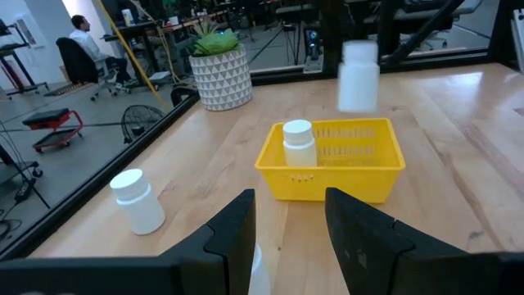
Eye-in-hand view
Question: If a detector's box slid from the white cap at (297, 129) onto the bottle at (137, 200) by mistake, did it slide left or right?
Answer: Left

Question: To slide the bottle at (137, 200) to the nearest side edge of the photo, which way should it move, right or left?
Answer: Left

Question: If the camera pans steadily, which direction, right or left, keeps the basket at (359, 155) in view the longest?
Answer: Right

